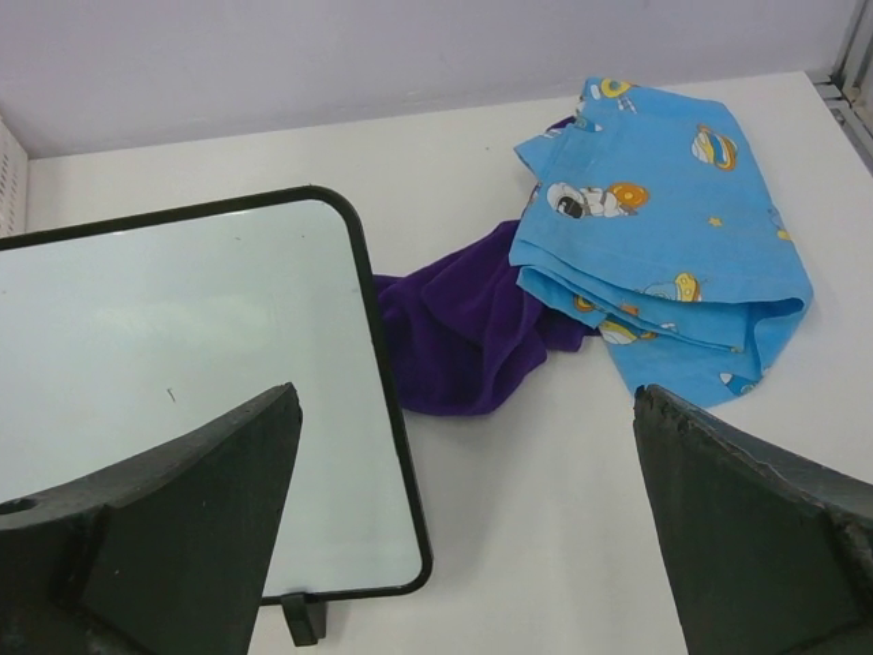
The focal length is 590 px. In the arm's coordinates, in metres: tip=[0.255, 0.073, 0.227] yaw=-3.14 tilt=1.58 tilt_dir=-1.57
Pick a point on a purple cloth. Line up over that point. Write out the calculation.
Purple cloth: pixel (471, 330)
Spot straight below the gripper: (529, 617)
Error right in the picture ~ -0.027 m
Error up in the picture ~ 0.178 m
Picture right, in the arm's axes = (cos(yaw), sin(yaw)) = (cos(-3.14), sin(-3.14)) = (-1.000, -0.002)
Picture up, in the arm's axes = (-sin(yaw), cos(yaw)) = (0.002, -1.000)
Move = error right * picture right + error up * picture up = -0.027 * (-1.000, -0.002) + 0.178 * (0.002, -1.000) = (0.027, -0.178) m
Target = tip + move = (0.255, 0.073) + (0.027, -0.178) = (0.282, -0.105) m
Distance to move = sqrt(0.027**2 + (-0.178)**2) = 0.180 m
Lined up before moving (within 0.02 m)? 0.180 >= 0.02, so no
